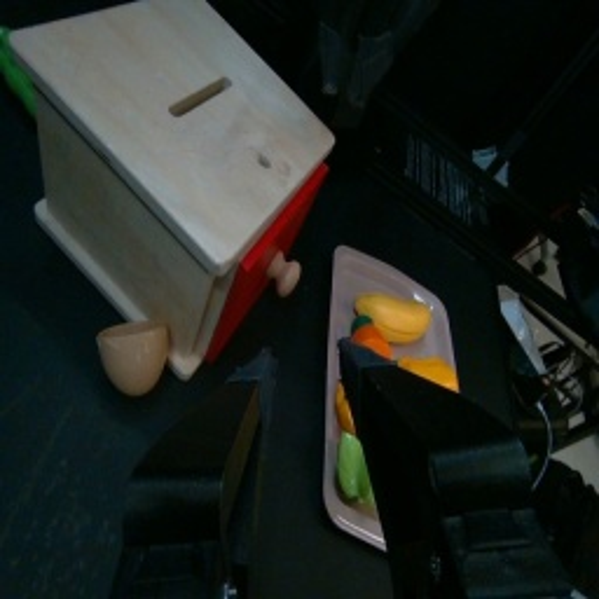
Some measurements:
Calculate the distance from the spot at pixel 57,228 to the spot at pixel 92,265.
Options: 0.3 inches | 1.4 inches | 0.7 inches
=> 1.4 inches
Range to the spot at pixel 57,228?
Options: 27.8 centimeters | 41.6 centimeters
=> 27.8 centimeters
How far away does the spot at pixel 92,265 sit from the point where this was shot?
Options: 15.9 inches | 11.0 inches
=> 11.0 inches
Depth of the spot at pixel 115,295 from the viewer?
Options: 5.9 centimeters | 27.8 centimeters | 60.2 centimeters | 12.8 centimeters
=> 27.8 centimeters
